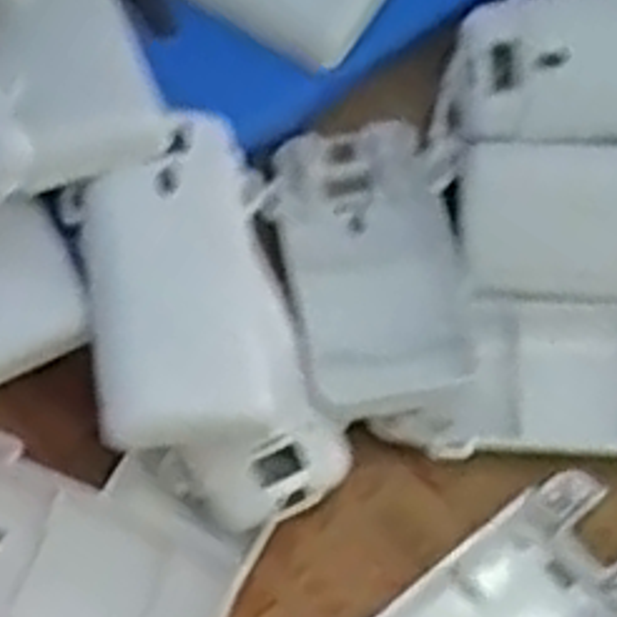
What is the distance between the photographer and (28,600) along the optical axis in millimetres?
388

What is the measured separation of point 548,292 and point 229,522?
11.4 centimetres

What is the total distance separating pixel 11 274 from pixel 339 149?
0.384 ft

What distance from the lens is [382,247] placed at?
0.443 m

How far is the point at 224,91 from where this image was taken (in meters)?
0.436

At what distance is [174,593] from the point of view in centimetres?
39.1

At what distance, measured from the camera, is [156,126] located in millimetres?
408

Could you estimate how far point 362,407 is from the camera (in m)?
0.403

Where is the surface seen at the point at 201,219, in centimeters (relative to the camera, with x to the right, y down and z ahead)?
(-2.8, -2.3, 40.0)

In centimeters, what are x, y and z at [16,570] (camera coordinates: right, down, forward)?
(-7.8, 7.0, 39.2)

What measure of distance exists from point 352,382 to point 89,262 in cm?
7.7

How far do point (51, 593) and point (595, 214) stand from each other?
0.609 feet

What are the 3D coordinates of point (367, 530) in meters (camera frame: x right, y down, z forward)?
(0.017, 0.063, 0.423)

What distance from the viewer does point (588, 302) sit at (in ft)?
1.434

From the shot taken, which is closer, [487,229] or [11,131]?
[11,131]

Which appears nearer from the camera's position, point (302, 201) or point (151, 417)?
point (151, 417)

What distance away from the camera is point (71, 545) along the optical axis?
1.285 feet

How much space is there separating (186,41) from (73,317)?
0.311ft

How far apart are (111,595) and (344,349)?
0.300 feet

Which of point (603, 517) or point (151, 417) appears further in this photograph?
point (603, 517)

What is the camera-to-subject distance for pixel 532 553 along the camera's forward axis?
41.5 centimetres
